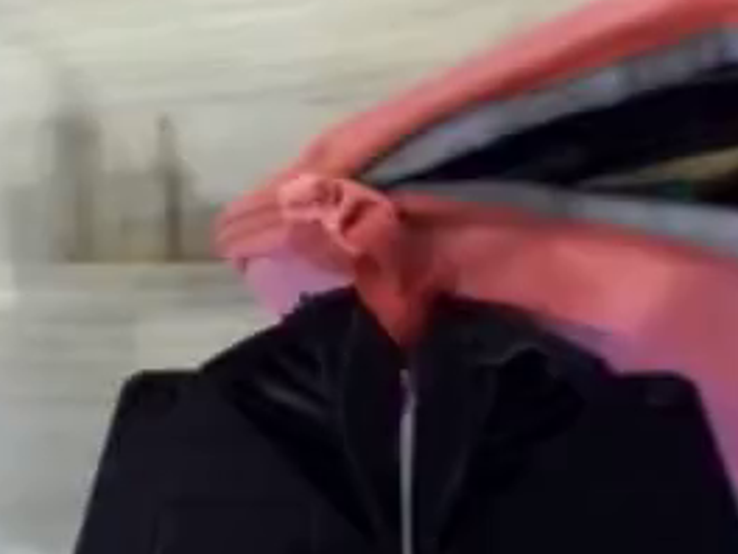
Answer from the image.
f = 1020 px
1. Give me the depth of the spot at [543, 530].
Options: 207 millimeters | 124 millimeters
124 millimeters
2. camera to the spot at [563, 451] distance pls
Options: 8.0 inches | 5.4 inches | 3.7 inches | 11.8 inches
5.4 inches
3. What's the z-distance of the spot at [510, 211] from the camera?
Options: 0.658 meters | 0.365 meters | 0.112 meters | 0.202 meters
0.202 meters
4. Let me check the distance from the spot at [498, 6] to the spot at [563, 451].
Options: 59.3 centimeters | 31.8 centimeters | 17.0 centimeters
17.0 centimeters
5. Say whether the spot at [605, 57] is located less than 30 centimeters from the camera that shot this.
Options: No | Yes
Yes
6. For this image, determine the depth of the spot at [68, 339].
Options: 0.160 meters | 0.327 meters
0.327 meters
